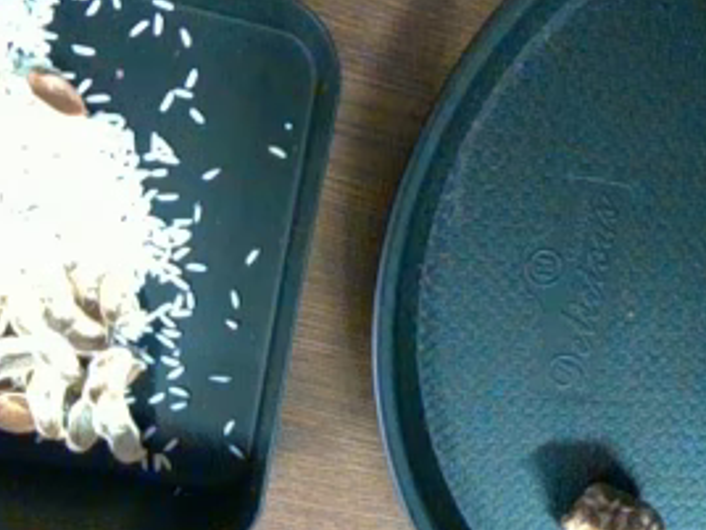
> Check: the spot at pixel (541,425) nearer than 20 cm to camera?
No
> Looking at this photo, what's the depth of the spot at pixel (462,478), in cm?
~33 cm
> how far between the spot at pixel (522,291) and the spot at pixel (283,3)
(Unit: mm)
~127 mm
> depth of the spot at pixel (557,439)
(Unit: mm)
~326 mm
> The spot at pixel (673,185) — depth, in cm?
~30 cm
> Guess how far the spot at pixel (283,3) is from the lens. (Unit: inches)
~11 in
